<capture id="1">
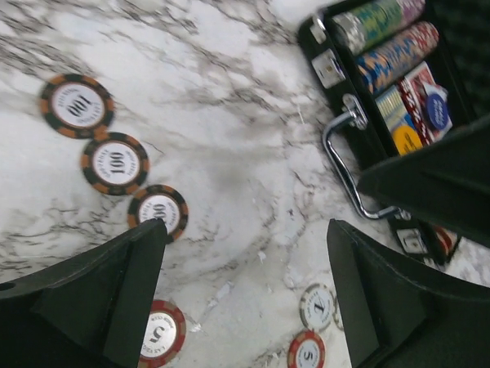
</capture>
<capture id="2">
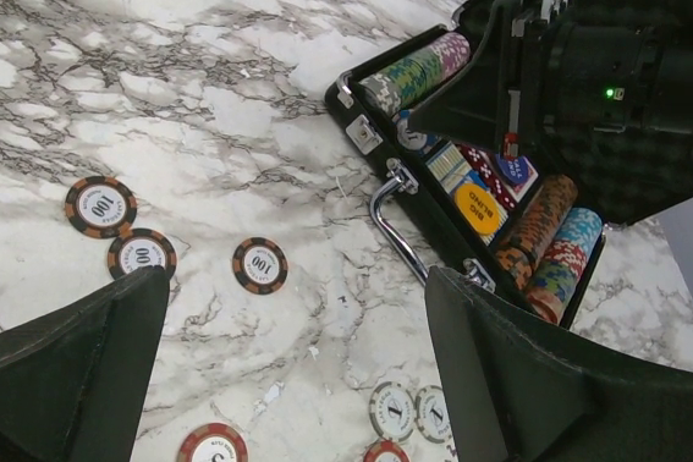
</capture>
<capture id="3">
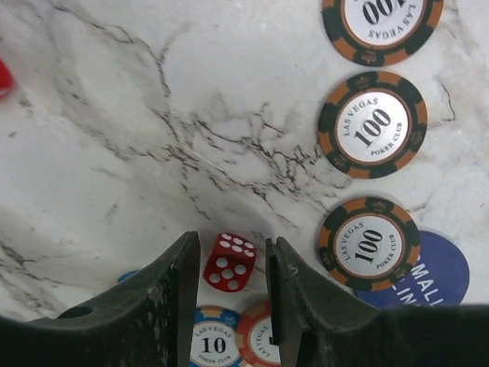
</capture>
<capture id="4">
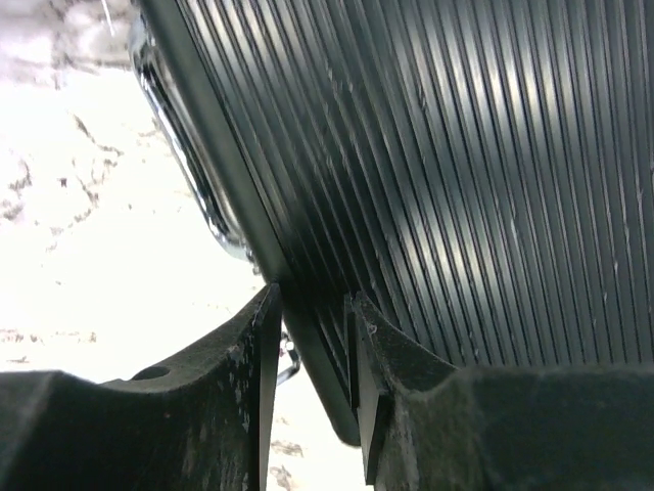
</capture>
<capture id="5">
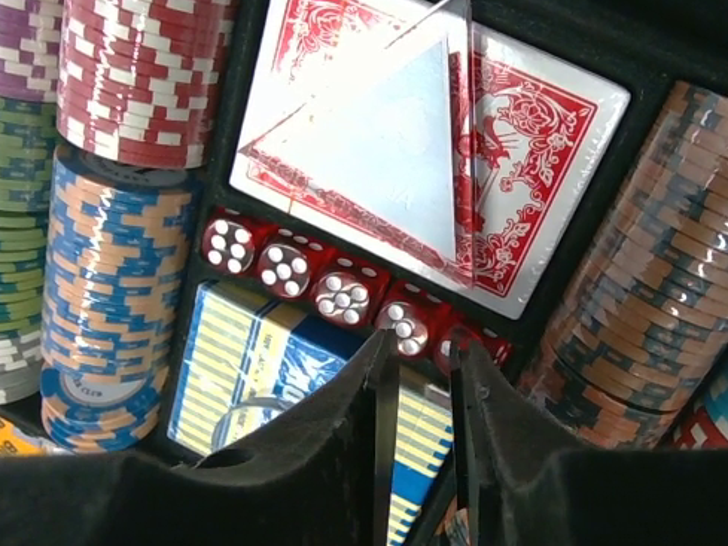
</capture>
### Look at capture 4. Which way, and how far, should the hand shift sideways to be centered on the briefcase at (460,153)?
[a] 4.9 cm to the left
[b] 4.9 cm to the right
b

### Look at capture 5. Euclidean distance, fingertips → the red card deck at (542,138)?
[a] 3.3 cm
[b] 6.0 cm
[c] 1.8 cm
b

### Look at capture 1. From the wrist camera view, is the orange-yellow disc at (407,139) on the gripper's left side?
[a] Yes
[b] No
b

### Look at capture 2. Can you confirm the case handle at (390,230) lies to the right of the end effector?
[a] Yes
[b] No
a

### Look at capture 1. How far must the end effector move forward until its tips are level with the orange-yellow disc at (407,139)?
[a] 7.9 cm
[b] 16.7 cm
b

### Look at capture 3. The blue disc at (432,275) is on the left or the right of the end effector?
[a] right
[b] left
a

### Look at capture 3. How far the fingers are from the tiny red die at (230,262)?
0.7 cm.

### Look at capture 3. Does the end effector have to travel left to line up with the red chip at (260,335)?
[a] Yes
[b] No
b

